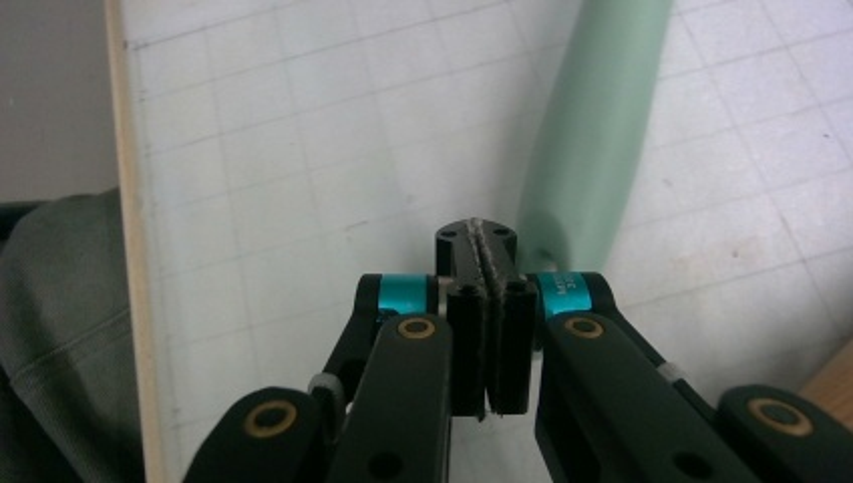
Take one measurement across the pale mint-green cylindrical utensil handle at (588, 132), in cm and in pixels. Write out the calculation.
True size ≈ 2.8 cm
Edges: (543, 119), (640, 148)
Size in pixels = √((640 - 543)² + (148 - 119)²) = 101 px
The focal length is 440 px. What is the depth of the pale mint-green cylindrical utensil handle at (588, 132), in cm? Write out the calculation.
Distance = focal length · true size / size in pixels = 440 · 2.8 / 101 = 12.2 cm
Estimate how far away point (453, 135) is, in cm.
12.6
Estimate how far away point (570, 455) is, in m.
0.07
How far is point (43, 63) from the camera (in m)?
0.90
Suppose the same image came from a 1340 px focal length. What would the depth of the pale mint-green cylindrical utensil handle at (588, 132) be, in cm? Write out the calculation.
Distance = focal length · true size / size in pixels = 1340 · 2.8 / 101 = 37.1 cm
